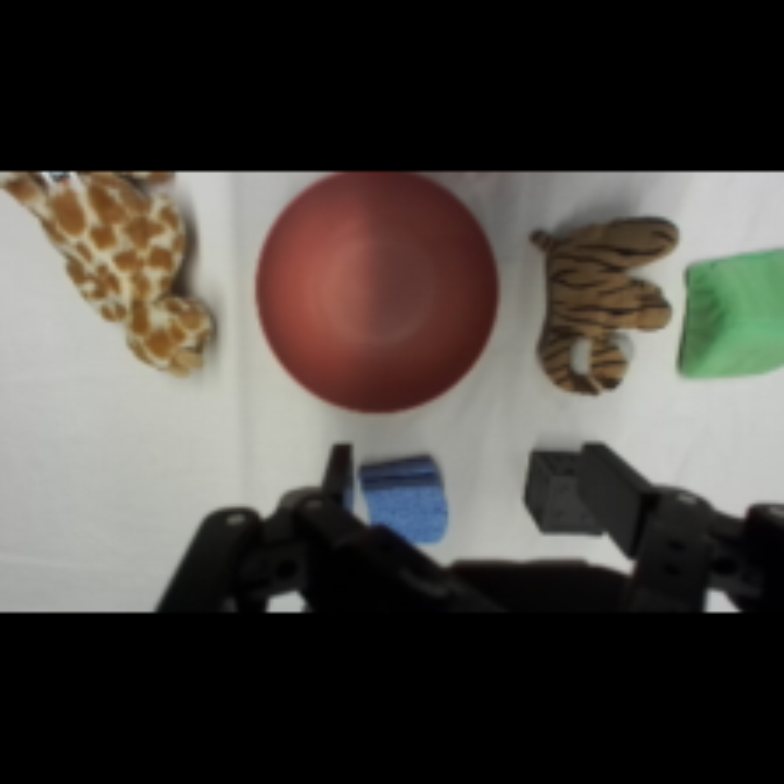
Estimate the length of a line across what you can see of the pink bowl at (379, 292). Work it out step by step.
Physical size ≈ 17.6 cm
Opposite edges: (260, 292), (495, 292)
Size in the image = 495 − 260 = 235 px
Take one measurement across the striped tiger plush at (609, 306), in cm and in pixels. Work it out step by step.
Physical size ≈ 12.2 cm
Opposite edges: (604, 224), (614, 385)
Size in the image = √((614 − 604)² + (385 − 224)²) = 161 px
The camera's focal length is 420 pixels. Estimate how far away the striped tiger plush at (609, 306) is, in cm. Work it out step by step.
Depth = focal length × physical size ÷ size in the image = 420 × 12.2 ÷ 161 = 31.8 cm
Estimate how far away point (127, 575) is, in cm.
46.5
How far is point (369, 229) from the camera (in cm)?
34.4
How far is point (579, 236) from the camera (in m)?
0.313
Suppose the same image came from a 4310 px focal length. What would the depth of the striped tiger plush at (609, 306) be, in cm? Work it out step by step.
Depth = focal length × physical size ÷ size in the image = 4310 × 12.2 ÷ 161 = 326.6 cm
